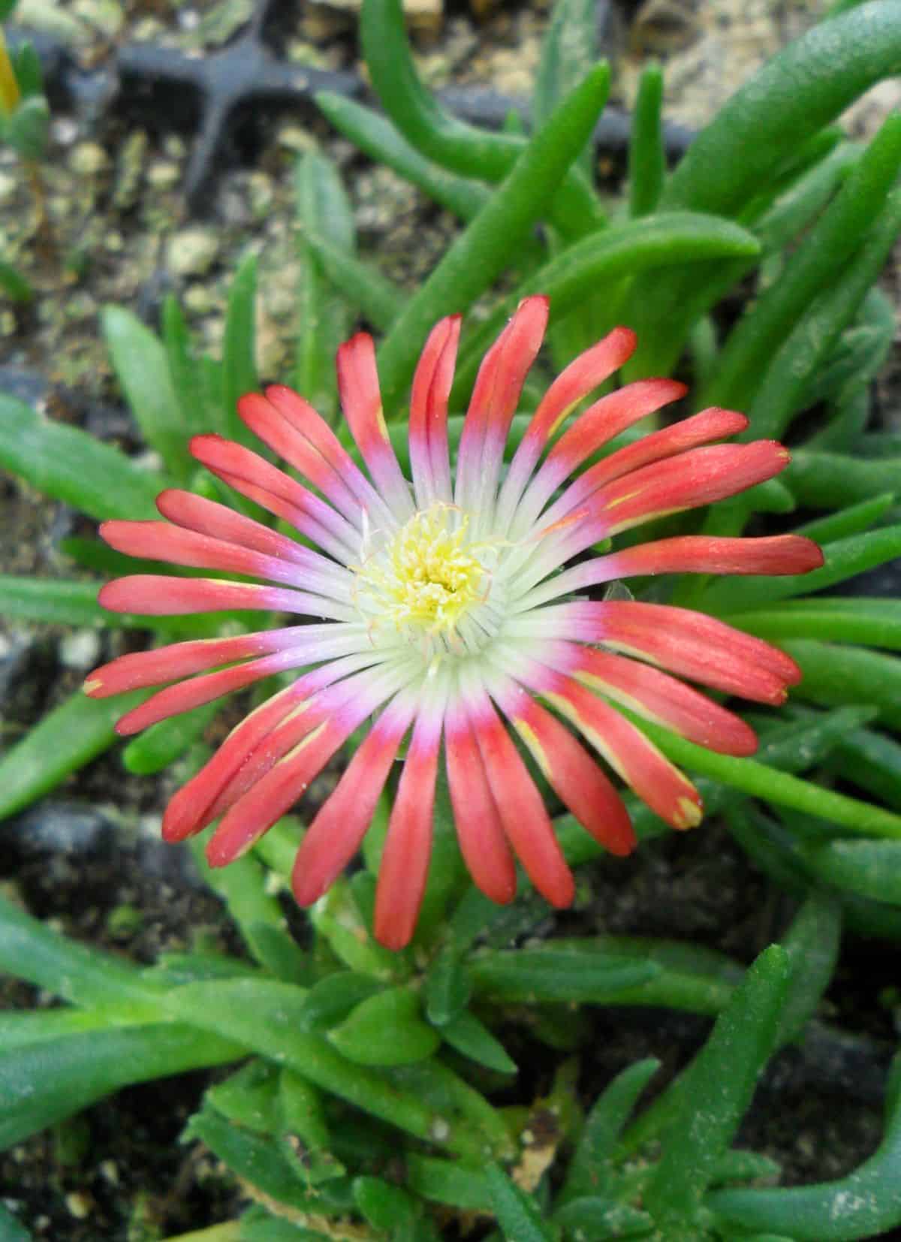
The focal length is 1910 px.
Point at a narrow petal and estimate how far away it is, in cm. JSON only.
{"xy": [685, 563], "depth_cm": 10.7}
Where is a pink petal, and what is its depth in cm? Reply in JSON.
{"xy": [209, 596], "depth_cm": 11.7}
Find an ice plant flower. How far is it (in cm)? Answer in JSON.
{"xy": [453, 615], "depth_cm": 12.3}
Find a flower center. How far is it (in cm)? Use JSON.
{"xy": [427, 573], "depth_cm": 12.6}
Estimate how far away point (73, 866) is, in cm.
15.9
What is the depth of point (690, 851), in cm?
15.4
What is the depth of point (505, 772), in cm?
10.6
